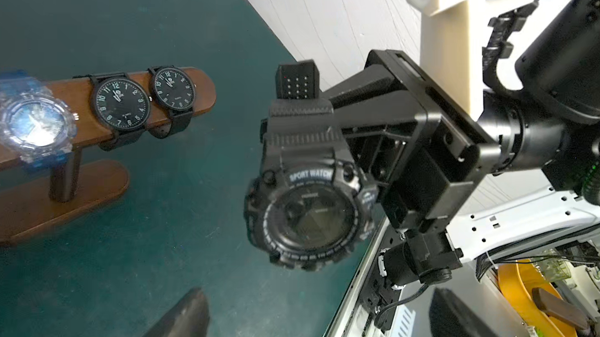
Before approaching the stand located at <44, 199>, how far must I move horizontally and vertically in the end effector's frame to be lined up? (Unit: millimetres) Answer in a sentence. Aligning the claw with the stand located at <44, 199> in the tool frame takes 264 millimeters left and 77 millimeters down.
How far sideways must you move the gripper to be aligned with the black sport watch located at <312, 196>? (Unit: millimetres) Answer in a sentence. Measured sideways from the fingers, the position of the black sport watch located at <312, 196> is 3 millimeters left.
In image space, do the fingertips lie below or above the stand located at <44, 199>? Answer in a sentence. In the shot, the fingertips are below the stand located at <44, 199>.
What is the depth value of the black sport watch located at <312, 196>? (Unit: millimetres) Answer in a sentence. From the viewpoint of this photo, the black sport watch located at <312, 196> is 103 millimeters away.
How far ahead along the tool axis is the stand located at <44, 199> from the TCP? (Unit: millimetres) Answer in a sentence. In the gripper's forward direction, the gap from the tips to the stand located at <44, 199> measures 156 millimeters.
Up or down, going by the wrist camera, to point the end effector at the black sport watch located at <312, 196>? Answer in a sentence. Judging by the wrist camera, the tool tip reaches alignment with the black sport watch located at <312, 196> by moving up.
